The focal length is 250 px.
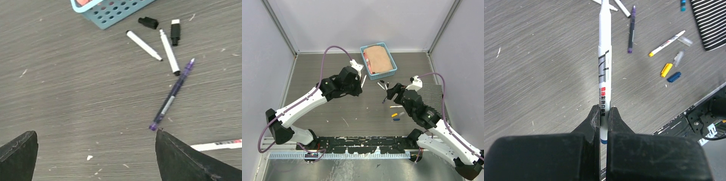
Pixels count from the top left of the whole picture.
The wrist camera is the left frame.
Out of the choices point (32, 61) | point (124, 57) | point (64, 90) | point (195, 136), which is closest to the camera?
point (195, 136)

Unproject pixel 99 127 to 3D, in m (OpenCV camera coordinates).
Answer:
(-0.036, 0.060, 0.405)

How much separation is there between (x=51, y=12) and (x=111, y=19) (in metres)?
0.167

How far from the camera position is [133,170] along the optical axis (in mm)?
363

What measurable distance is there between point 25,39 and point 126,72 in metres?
0.263

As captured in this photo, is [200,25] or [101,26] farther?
[101,26]

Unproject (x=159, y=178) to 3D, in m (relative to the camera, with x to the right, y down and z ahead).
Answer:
(0.053, 0.123, 0.346)

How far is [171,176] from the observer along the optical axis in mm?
118

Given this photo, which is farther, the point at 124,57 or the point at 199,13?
the point at 124,57

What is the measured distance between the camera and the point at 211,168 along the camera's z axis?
0.088 meters

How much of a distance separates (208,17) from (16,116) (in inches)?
15.36

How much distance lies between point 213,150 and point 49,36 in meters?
0.374

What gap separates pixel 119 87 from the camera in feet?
1.348

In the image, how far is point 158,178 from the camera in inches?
13.64

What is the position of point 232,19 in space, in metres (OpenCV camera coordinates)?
(0.157, -0.100, 0.371)

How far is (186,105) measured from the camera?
14.20 inches

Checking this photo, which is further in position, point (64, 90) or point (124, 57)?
point (64, 90)

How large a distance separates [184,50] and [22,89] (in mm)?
324

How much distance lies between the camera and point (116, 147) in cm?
38.3

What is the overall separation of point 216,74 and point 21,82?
37.1 centimetres

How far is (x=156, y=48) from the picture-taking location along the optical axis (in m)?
0.405

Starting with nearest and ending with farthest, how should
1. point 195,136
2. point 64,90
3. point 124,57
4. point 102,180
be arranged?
point 195,136
point 102,180
point 124,57
point 64,90

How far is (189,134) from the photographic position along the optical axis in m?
0.348
